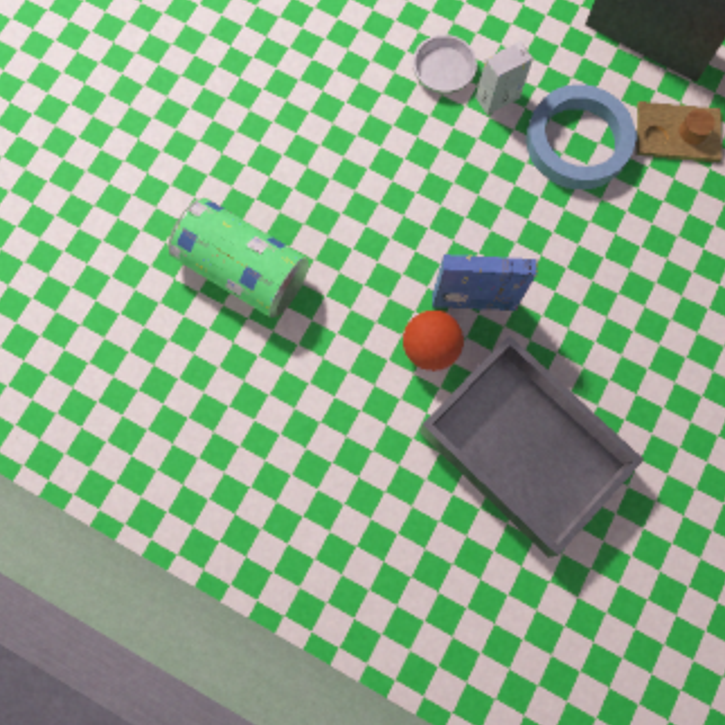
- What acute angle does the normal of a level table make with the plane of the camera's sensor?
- Roughly 77 deg.
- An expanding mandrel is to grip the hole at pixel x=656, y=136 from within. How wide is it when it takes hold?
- Roughly 2.4 cm.
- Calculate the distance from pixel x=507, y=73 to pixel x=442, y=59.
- Roughly 10.7 cm.
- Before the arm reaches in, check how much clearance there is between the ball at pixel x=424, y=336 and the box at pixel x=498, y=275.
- Roughly 1.3 cm.
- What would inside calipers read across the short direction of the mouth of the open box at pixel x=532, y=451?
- Roughly 10.3 cm.
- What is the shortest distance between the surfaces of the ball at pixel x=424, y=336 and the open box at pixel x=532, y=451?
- Roughly 2.0 cm.
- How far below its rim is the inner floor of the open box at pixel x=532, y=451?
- Roughly 3.6 cm.
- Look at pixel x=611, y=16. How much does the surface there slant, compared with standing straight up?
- Roughly 0 deg.
